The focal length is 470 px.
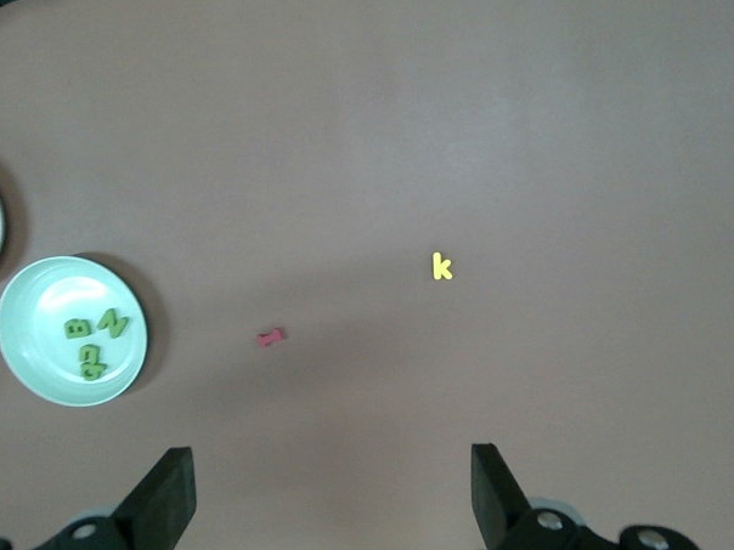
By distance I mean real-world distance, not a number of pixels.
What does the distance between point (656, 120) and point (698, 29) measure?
0.103 m

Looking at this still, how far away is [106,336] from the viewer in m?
0.612

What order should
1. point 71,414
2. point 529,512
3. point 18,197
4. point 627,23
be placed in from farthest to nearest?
point 71,414, point 18,197, point 627,23, point 529,512

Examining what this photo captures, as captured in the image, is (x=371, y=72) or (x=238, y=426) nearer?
(x=371, y=72)

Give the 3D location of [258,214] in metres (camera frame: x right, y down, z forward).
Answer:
(-0.135, -0.075, 0.583)

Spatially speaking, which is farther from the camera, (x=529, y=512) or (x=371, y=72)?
(x=371, y=72)

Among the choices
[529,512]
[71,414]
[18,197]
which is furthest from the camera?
[71,414]

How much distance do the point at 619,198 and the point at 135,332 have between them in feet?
2.048

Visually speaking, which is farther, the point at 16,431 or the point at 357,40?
the point at 16,431

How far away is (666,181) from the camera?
0.551 m

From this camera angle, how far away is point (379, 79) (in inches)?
21.74

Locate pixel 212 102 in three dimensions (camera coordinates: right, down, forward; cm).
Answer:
(-18.7, -20.8, 56.6)

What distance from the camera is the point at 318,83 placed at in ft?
1.827

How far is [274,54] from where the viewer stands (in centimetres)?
55.5

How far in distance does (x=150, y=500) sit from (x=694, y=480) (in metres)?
0.716

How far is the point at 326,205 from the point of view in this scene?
0.577 m

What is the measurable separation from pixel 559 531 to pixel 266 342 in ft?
1.736

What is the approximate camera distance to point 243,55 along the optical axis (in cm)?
55.7

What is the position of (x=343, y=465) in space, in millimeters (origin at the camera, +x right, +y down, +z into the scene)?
(-32, 257, 627)

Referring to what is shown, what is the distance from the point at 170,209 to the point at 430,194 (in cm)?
32.4

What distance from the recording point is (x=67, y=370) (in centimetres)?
62.3

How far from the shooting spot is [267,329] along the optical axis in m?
0.604

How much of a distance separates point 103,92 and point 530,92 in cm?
51.2
